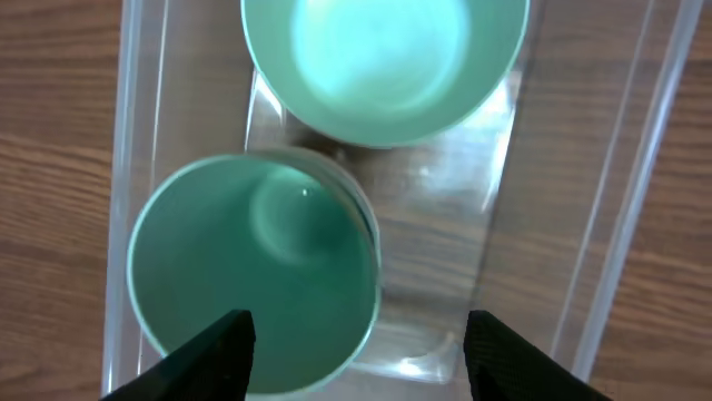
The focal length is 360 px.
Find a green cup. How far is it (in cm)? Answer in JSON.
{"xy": [382, 68], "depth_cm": 20.0}
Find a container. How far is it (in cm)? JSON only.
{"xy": [507, 199], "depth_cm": 22.3}
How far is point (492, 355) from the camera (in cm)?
7.6
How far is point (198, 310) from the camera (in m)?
0.12
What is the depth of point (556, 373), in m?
0.06
